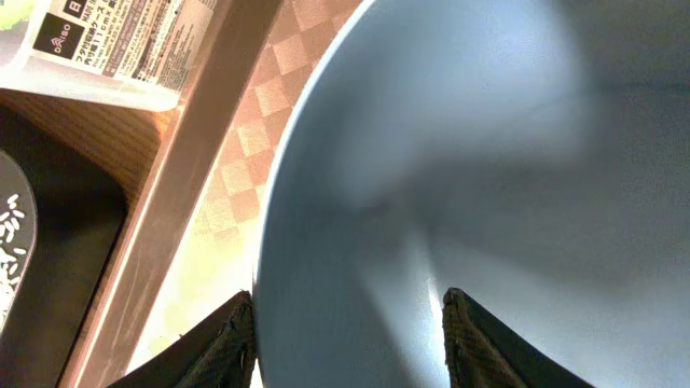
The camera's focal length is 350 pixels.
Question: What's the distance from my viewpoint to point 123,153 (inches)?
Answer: 6

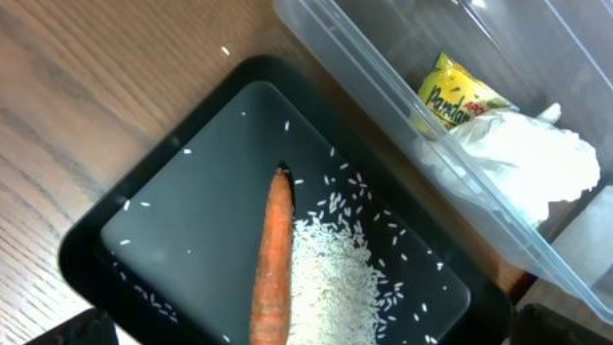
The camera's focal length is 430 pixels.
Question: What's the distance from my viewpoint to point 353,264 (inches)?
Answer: 13

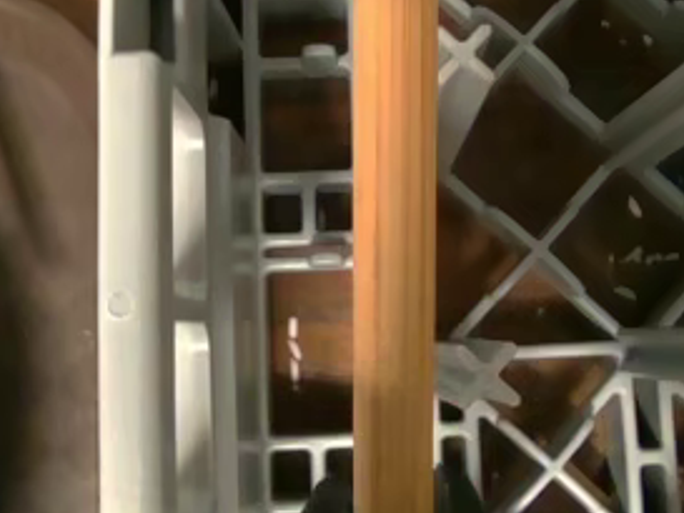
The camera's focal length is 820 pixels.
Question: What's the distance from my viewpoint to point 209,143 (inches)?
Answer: 7

